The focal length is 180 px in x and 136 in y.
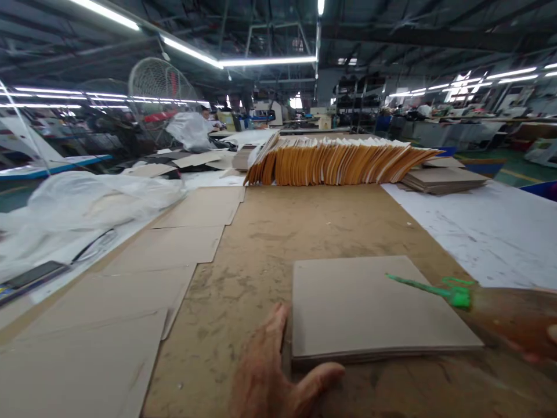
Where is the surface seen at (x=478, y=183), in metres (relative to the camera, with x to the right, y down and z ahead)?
(0.700, -0.117, 0.553)

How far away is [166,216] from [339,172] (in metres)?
0.616

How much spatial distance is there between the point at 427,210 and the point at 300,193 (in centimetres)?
41.7

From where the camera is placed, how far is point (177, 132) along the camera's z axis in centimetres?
122.1

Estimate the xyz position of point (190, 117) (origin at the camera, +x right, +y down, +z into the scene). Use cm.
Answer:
(-54.2, -75.9, 119.2)

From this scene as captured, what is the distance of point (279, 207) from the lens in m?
0.587

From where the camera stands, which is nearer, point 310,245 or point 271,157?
point 310,245

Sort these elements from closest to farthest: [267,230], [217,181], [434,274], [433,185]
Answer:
1. [434,274]
2. [267,230]
3. [433,185]
4. [217,181]

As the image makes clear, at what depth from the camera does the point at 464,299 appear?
6.21 inches

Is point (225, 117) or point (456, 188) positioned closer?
point (456, 188)

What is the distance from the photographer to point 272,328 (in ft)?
0.728

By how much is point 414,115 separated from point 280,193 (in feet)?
24.198

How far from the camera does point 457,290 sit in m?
0.166

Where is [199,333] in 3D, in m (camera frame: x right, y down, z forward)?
(-0.112, 0.238, 0.282)

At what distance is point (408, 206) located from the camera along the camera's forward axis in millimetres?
525

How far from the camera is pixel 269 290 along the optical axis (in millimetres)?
327

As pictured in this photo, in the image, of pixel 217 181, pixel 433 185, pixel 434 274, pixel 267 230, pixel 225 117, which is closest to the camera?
pixel 434 274

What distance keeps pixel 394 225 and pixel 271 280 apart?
1.154ft

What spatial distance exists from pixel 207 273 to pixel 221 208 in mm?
297

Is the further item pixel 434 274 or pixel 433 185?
pixel 433 185

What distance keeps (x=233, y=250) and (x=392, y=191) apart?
599 mm

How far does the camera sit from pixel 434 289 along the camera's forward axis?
18.2cm

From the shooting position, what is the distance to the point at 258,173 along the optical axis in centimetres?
73.6
